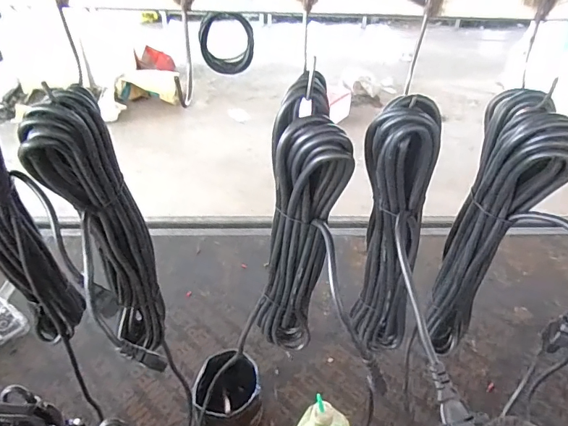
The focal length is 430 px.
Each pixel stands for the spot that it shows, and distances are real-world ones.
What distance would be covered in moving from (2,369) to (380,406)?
2.547ft

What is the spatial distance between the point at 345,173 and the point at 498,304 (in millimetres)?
905

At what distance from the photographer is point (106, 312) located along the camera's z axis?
0.49 metres

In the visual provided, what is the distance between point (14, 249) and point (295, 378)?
2.071 ft

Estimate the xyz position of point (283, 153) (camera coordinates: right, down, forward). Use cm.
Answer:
(-0.1, -5.1, 37.0)

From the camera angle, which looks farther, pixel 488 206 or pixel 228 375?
pixel 228 375

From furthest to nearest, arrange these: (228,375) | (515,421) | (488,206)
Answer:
(228,375), (488,206), (515,421)

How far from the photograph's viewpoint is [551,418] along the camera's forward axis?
849 millimetres

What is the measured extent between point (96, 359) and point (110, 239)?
596mm

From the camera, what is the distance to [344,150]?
357mm

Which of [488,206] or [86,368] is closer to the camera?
[488,206]

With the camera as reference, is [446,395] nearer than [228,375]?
Yes

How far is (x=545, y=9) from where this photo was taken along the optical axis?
0.36m

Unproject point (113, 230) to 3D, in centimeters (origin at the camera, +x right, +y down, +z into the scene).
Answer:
(-17.4, 1.8, 44.7)

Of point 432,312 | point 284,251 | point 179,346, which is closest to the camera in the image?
point 284,251

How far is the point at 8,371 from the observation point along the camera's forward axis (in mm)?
904

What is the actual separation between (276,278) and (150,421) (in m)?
0.52

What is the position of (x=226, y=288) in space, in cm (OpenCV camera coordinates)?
(-15.0, 19.8, 114.3)

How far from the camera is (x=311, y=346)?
3.296 feet

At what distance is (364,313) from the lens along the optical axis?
1.777 feet

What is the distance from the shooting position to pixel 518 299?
42.93 inches

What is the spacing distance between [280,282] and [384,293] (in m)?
0.12

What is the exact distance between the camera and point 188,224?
4.374 feet
